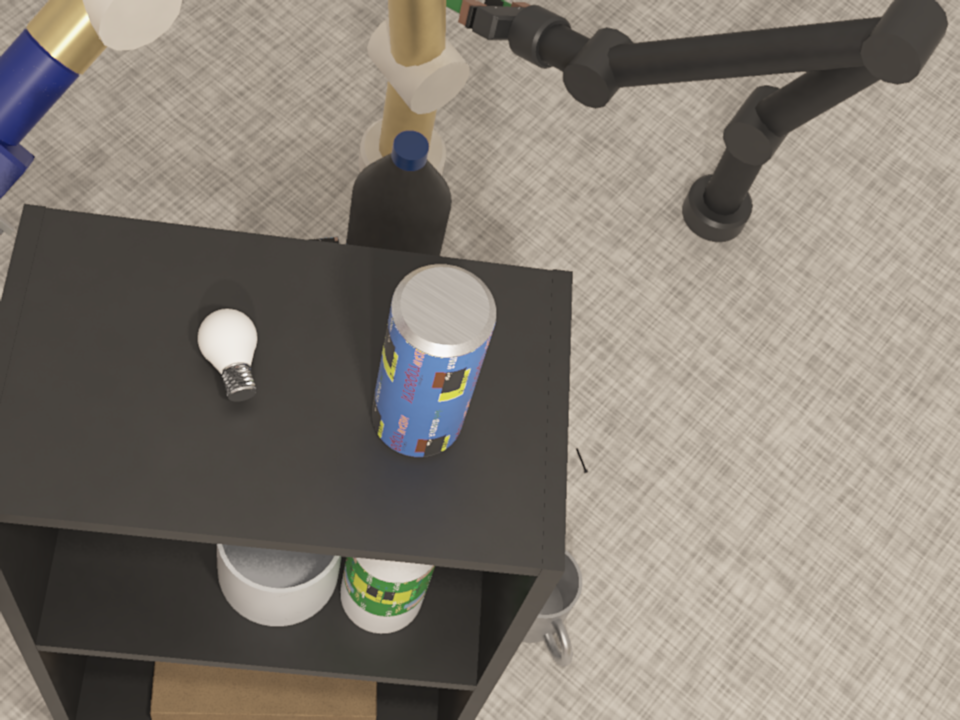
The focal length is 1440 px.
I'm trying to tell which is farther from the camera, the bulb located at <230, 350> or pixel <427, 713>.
Pixel <427, 713>.

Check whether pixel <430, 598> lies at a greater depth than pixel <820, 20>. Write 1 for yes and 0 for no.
0

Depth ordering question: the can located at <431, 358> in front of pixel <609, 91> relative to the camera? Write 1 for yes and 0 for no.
1

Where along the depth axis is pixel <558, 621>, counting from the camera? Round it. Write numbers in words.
One hundred twenty-eight centimetres.

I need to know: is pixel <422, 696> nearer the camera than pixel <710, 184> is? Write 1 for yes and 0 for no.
1

